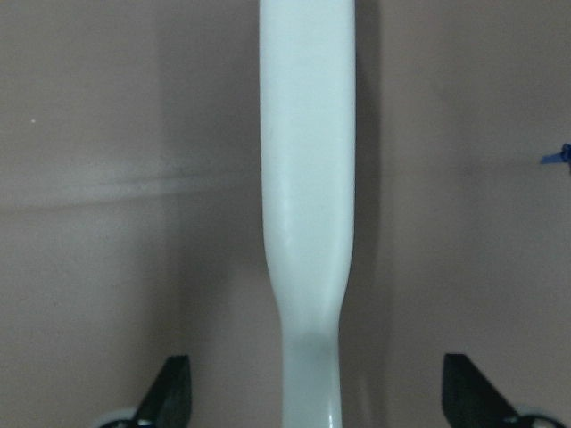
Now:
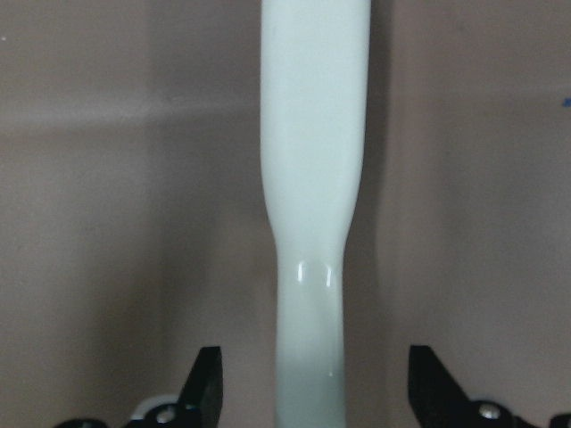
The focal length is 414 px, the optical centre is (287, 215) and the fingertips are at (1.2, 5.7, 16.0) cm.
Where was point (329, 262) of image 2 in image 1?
[326, 329]
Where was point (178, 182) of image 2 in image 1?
[192, 242]
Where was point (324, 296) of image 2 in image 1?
[322, 360]
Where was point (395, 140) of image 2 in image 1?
[387, 198]
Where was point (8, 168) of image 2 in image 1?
[41, 235]
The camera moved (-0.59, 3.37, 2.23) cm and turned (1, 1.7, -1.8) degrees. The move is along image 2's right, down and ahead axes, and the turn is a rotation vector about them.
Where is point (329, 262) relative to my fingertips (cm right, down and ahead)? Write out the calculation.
Same point in image 1: (326, 329)
Lens distortion: small
Corrected for the turn = (326, 329) rotated by (-1, -1.7, 1.8) degrees = (310, 338)
Parallax in y = 338 − 262 = 76 px
Pixels from centre = 338 − 215 = 123 px
Depth = (focal length × move down − pixels from centre × move ahead) ÷ parallax = (414 × 3.37 − 123 × 2.23) ÷ 76 = (1395.18 − 274.29) ÷ 76 = 1120.89 ÷ 76 = 14.7 cm
Right of the camera = (x − centre x) × depth ÷ focal length = (329 − 287) × 14.7 ÷ 414 = 1.5 cm
Down from the camera = (y − centre y) × depth ÷ focal length = (262 − 215) × 14.7 ÷ 414 = 1.7 cm
From the fingertips = (right, down, depth) − fingertips = (1.5, 1.7, 14.7) − (1.2, 5.7, 16.0) = (0.3, -4.0, -1.3) cm
Between the fingers? no
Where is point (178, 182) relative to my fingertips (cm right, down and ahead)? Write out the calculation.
Same point in image 1: (192, 242)
Lens distortion: small
Corrected for the turn = (192, 242) rotated by (-1, -1.7, 1.8) degrees = (178, 246)
Parallax in y = 246 − 182 = 64 px
Pixels from centre = 246 − 215 = 31 px
Depth = (focal length × move down − pixels from centre × move ahead) ÷ parallax = (414 × 3.37 − 31 × 2.23) ÷ 64 = (1395.18 − 69.13) ÷ 64 = 1326.05 ÷ 64 = 20.7 cm
Right of the camera = (x − centre x) × depth ÷ focal length = (178 − 287) × 20.7 ÷ 414 = -5.4 cm
Down from the camera = (y − centre y) × depth ÷ focal length = (182 − 215) × 20.7 ÷ 414 = -1.7 cm
From the fingertips = (right, down, depth) − fingertips = (-5.4, -1.7, 20.7) − (1.2, 5.7, 16.0) = (-6.6, -7.4, 4.7) cm
Between the fingers? no
